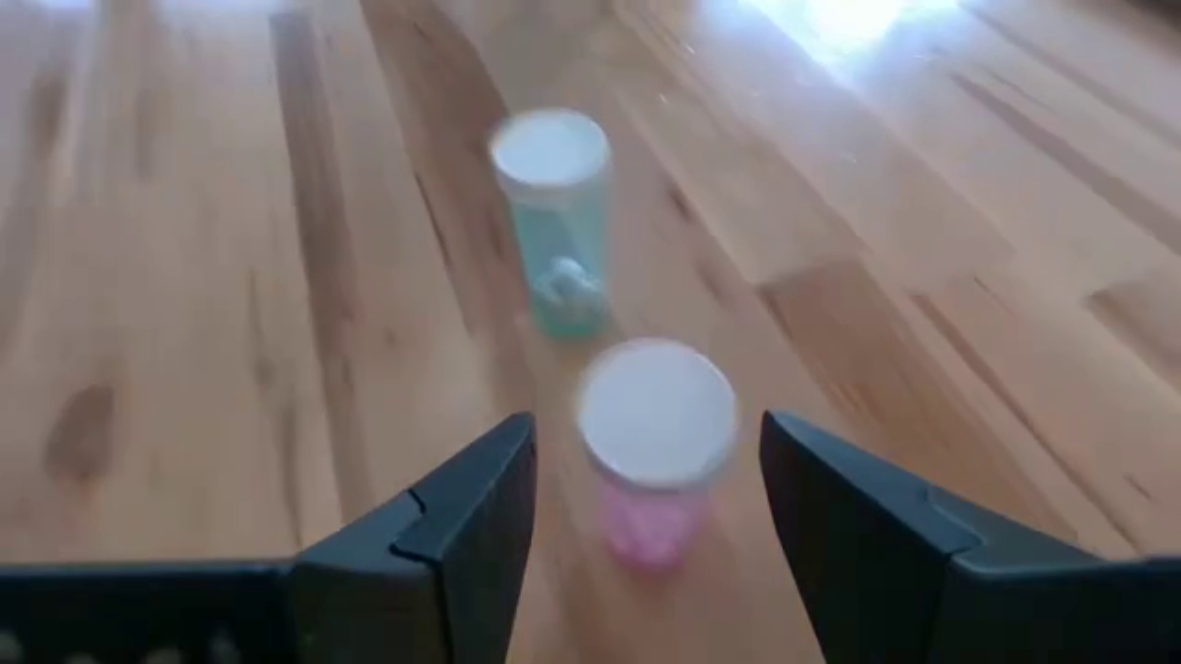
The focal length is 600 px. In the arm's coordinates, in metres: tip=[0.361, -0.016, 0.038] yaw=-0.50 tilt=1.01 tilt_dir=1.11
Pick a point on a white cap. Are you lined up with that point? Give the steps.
White cap: pixel (657, 404)
Spot straight below the gripper: (659, 434)
Error right in the image ~ 0.000 m
Error up in the image ~ 0.000 m
Image right, in the arm's axes = (cos(yaw), sin(yaw)) = (cos(-0.50), sin(-0.50)) = (0.878, -0.479)
Image up, in the arm's axes = (-sin(yaw), cos(yaw)) = (0.479, 0.878)
Move = error right * image right + error up * image up = 0.000 * (0.878, -0.479) + 0.000 * (0.479, 0.878) = (0.000, 0.000) m
Goal = tip + move = (0.361, -0.016) + (0.000, 0.000) = (0.361, -0.016) m
Length of the move = sqrt(0.000**2 + 0.000**2) = 0.000 m
Lined up (within 0.02 m)? 0.000 < 0.02, so yes
